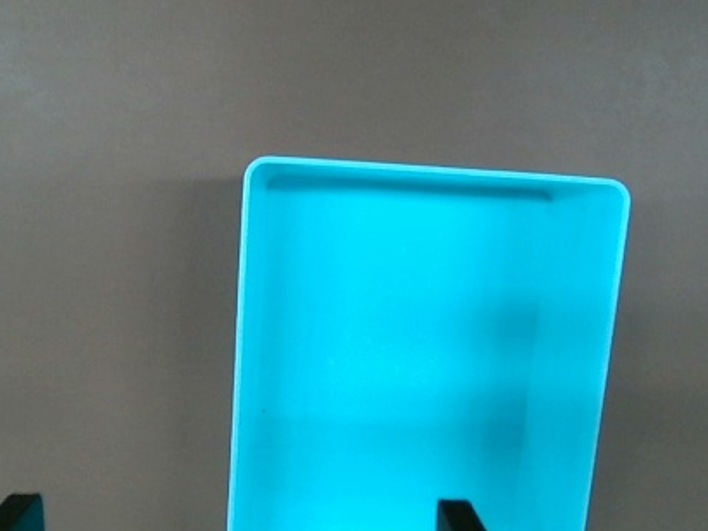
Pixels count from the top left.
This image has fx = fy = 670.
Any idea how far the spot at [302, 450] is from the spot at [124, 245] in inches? 8.6
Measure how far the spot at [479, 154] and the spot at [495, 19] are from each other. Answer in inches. 3.9
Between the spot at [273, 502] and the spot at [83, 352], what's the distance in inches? 7.8
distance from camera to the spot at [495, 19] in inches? 20.0
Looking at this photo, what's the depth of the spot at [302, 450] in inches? 21.4
